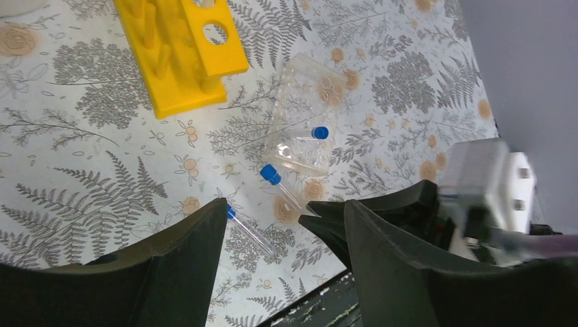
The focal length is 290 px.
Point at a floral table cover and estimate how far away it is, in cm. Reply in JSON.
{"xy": [109, 170], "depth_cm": 28.0}
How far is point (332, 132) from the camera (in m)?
0.402
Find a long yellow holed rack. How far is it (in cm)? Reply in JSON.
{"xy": [185, 64], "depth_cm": 30.7}
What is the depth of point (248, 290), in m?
0.330
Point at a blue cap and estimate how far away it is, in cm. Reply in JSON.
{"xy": [270, 174], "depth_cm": 25.7}
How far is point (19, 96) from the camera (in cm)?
25.4
